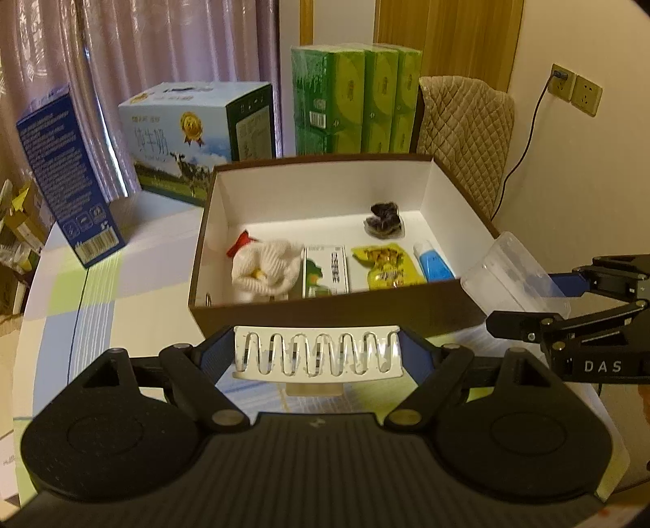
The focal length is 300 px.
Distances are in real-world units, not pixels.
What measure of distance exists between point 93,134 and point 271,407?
4.524 feet

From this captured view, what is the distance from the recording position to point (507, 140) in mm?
759

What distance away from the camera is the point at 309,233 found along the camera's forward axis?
1.559ft

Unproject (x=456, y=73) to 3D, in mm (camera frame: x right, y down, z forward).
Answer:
(355, -475, 614)

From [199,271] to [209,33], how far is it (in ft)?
3.983

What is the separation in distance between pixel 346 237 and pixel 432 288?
0.731ft

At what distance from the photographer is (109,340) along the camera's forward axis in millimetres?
325

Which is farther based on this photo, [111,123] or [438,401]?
[111,123]

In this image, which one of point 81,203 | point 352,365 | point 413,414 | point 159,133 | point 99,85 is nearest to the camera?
point 413,414

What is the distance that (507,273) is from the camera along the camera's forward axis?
0.171 m

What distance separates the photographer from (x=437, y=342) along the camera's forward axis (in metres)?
0.346

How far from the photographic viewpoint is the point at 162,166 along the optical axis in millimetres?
481

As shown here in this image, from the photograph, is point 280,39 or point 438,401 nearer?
point 438,401

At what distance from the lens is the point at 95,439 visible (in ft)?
0.137

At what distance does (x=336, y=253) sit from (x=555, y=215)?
74.6 centimetres

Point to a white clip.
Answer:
(317, 352)

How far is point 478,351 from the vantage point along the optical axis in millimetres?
334

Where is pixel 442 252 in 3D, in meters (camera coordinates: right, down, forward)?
(0.197, -0.010, 0.454)
